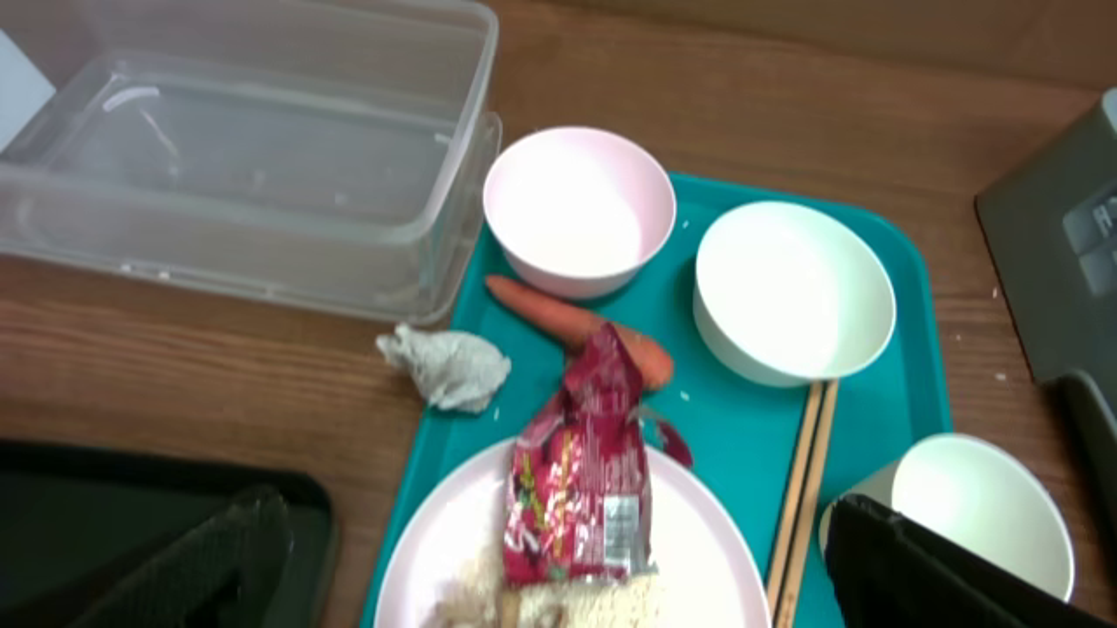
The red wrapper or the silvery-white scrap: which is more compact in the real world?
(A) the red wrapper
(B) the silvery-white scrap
B
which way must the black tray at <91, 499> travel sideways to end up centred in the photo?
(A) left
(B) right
B
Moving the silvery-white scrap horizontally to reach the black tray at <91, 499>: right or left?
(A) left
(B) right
A
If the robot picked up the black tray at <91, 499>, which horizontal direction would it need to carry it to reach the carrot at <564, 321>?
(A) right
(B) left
A
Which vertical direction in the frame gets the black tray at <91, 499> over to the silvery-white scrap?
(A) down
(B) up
B
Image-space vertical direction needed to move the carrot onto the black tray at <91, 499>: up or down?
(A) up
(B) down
B
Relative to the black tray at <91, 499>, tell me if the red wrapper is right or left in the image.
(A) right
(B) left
A
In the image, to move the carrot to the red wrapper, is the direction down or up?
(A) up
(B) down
B
